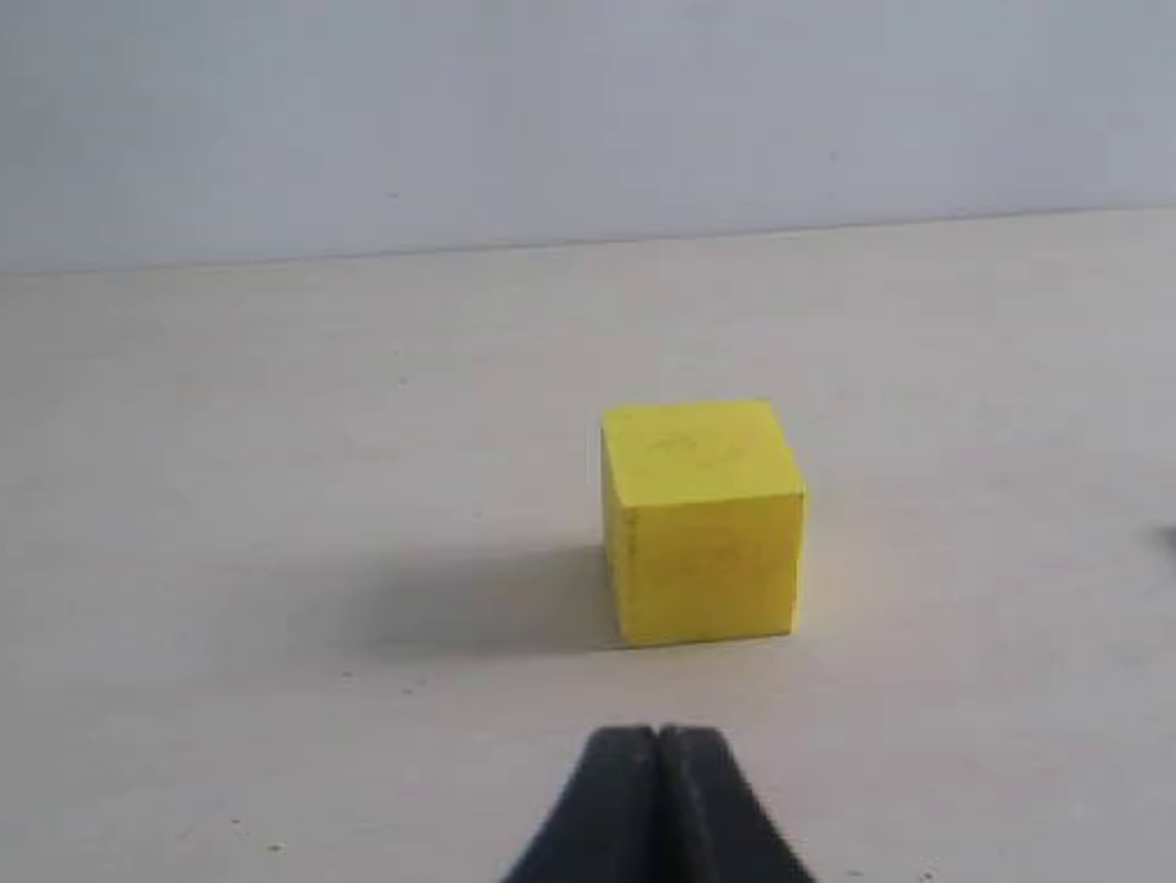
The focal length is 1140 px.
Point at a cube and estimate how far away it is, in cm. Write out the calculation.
Location: (702, 518)
Opposite edges: (699, 404), (712, 642)
Size in the image = √((712 − 699)² + (642 − 404)²) = 238 px
Real size ≈ 8.0 cm
Distance from the camera = focal length × real size / size in the image = 1140 × 8.0 / 238 = 38.3 cm
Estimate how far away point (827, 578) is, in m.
0.409
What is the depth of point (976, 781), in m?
0.334
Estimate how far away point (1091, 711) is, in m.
0.356
